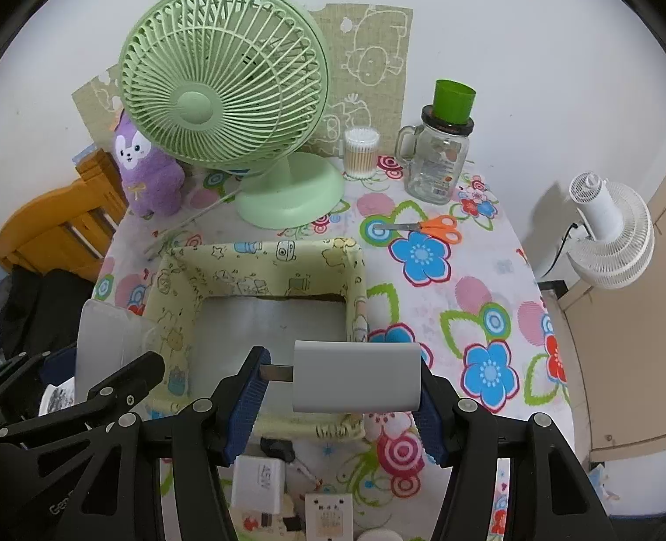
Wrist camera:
By my estimate, the surface at (287, 408) is 23.9 cm from the camera.
The camera is separated from the surface at (519, 401) by 22.7 cm.
The depth of the surface at (277, 361) is 26.5 cm.
Out of the surface at (139, 115) and the surface at (464, 283), closest to the camera is the surface at (139, 115).
Seen from the camera, the surface at (462, 353) lies at a depth of 26.6 cm.
